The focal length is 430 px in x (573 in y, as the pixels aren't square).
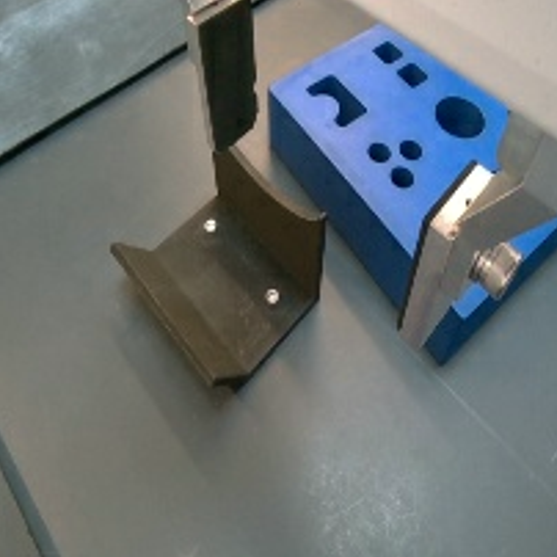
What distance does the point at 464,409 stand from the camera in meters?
0.30

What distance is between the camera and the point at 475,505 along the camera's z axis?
0.27 m

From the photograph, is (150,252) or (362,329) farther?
(150,252)

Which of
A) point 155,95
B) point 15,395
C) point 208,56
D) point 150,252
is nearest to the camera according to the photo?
point 208,56

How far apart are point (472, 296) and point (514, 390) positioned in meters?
0.07

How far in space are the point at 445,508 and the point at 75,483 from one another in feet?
0.79

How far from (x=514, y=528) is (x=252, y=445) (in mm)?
173

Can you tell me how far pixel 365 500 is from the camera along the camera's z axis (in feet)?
0.90

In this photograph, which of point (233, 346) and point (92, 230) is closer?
point (233, 346)

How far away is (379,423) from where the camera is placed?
0.972 feet

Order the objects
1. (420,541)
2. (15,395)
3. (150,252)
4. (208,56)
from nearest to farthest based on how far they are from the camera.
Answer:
(208,56)
(420,541)
(15,395)
(150,252)

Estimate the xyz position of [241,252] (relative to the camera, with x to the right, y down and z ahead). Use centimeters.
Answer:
(-3.0, -1.6, 35.7)

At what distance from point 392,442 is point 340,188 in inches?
6.00

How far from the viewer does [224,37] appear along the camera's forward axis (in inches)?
6.01

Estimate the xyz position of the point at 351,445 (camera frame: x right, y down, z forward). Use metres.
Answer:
(0.050, 0.086, 0.290)

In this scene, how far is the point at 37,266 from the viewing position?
1.186 feet

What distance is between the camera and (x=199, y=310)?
13.09 inches

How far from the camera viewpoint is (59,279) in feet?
1.16

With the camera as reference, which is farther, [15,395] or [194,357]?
[15,395]

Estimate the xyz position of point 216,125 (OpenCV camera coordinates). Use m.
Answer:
(-0.024, -0.044, 0.167)

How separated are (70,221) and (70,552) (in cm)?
21.0

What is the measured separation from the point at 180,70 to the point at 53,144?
144 mm

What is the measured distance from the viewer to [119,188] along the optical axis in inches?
15.78
